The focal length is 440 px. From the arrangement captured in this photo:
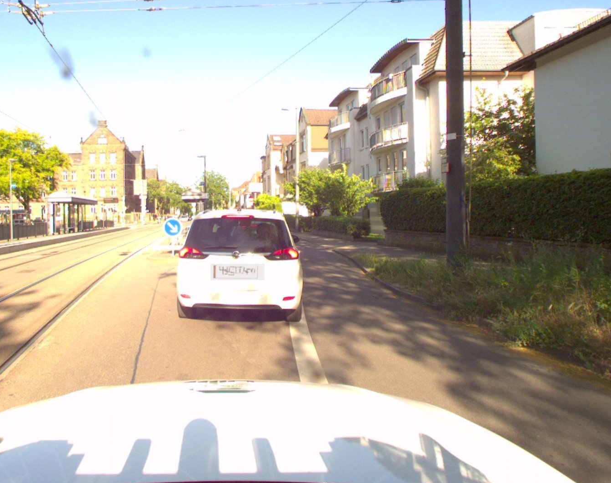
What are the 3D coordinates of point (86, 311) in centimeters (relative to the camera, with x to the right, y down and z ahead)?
(-354, 113, 662)

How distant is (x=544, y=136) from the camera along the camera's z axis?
18.7 meters

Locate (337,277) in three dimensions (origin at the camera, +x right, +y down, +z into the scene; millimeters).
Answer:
(659, 848, 11424)

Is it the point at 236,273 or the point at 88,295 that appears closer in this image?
the point at 236,273

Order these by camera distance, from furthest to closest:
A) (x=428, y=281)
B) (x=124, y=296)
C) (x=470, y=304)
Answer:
1. (x=428, y=281)
2. (x=124, y=296)
3. (x=470, y=304)

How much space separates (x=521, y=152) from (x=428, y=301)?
1481cm

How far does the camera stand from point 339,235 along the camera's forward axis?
26.2 meters

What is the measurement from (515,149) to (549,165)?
4.22ft

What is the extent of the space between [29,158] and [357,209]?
3948cm

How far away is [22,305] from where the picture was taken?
6870mm

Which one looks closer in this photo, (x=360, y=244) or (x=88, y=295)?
(x=88, y=295)

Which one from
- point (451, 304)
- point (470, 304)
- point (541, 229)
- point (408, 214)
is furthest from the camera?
point (408, 214)

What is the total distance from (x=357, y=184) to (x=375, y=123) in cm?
555

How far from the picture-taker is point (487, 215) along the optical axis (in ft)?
44.4

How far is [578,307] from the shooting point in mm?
5672

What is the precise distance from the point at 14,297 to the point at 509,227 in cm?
1207

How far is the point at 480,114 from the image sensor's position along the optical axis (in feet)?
67.3

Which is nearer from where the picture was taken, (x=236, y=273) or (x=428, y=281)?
(x=236, y=273)

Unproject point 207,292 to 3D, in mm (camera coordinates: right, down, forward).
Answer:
(-1330, 667, 5807)

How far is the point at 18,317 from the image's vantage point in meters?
6.15

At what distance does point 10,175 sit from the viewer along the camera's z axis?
1758 inches

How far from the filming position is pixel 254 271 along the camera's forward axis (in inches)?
237

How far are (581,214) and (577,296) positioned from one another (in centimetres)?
552
